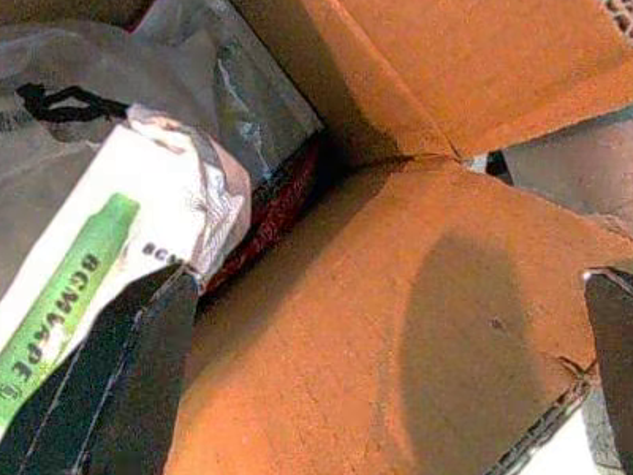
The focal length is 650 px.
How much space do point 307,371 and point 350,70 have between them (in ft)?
0.403

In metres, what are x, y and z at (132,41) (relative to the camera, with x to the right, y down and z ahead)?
(-0.086, -0.092, 0.304)

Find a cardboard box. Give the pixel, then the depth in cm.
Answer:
(360, 51), 21.0 cm

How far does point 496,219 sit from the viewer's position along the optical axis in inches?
6.21

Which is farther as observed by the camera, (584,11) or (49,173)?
(49,173)

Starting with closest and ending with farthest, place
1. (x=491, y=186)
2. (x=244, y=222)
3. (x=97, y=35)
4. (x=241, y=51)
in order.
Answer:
(x=491, y=186)
(x=244, y=222)
(x=97, y=35)
(x=241, y=51)

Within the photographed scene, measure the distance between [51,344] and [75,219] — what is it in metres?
0.039

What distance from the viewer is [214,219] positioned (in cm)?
20.9

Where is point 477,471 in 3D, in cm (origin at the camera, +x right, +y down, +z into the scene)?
(2.7, 4.0, 10.9)

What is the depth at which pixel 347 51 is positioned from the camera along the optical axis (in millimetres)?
224

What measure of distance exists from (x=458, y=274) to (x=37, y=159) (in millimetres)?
190

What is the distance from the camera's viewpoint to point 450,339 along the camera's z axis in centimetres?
13.6

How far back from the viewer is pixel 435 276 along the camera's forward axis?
158 mm

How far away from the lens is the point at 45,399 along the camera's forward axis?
0.076 m

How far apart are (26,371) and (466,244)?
131 millimetres

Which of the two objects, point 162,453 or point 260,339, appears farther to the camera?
point 260,339

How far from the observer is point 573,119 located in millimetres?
130

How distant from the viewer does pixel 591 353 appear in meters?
0.110
